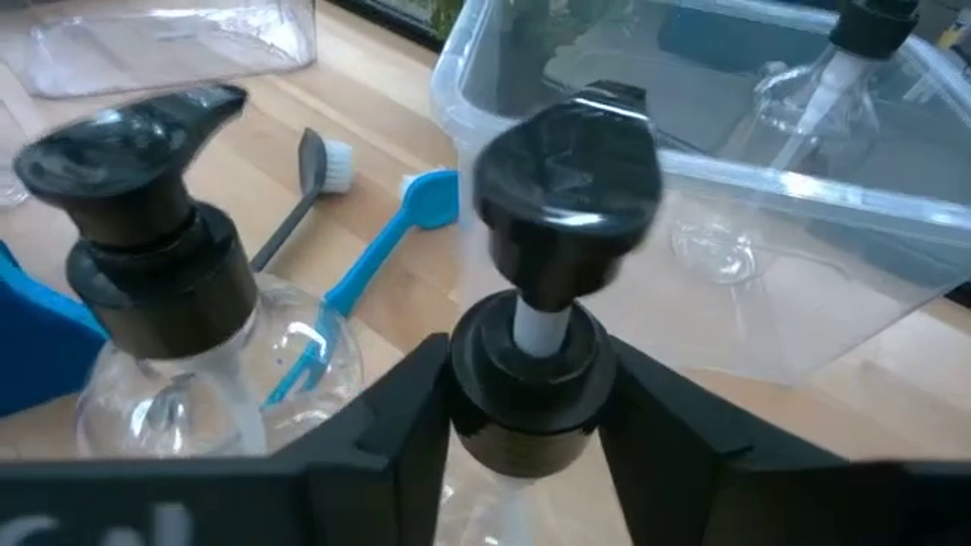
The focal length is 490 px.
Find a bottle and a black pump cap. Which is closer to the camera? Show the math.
Bottle: at (228, 366), depth ≈ 11.5 cm
Black pump cap: at (568, 173), depth ≈ 6.6 cm
Depths: 6.6 < 11.5
Closer: black pump cap
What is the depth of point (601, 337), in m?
0.09
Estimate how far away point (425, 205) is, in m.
0.33
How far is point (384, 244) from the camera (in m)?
0.32
